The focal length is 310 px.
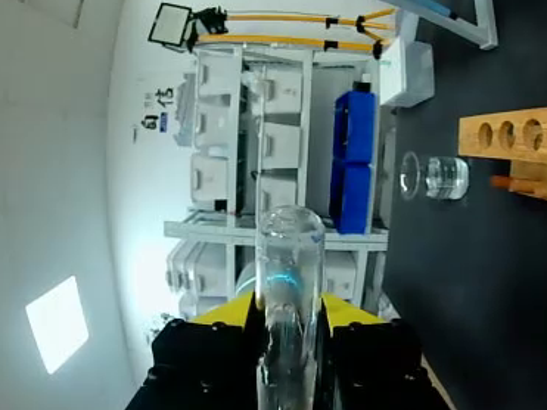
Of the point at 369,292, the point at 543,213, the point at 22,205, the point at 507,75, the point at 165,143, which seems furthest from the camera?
the point at 165,143

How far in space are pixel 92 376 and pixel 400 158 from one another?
9.855 feet

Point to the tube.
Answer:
(291, 264)

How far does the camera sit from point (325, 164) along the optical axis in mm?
2337

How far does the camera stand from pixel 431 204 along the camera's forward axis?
48.3 centimetres

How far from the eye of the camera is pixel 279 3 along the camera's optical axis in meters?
2.103

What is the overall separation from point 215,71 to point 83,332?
2.289 m

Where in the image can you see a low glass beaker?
(435, 176)

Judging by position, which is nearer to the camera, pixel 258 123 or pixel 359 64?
pixel 258 123

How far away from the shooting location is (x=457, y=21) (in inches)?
10.27

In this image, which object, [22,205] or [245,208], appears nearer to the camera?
[22,205]

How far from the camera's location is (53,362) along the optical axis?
164.5 cm

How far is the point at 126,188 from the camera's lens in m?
2.496

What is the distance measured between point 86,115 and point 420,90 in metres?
2.449

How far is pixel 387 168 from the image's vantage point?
2071mm

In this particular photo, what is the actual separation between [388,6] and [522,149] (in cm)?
253.9

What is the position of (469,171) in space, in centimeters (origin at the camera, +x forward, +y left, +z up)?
(35.7, -26.3, 4.1)

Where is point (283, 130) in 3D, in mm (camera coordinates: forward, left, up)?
(1722, -57, 420)

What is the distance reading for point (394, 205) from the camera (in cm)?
68.2
